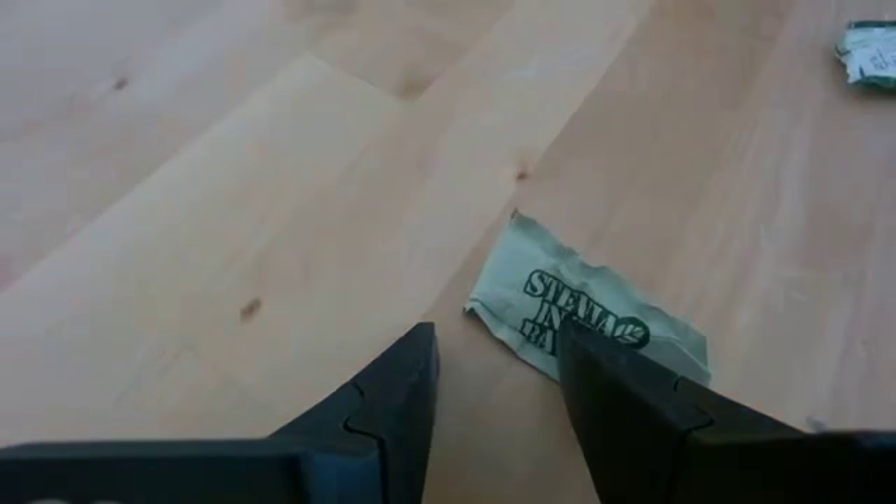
Fingertips: closer than 1.7 inches to the green-and-white packet near column 539, row 286?
=> Yes.
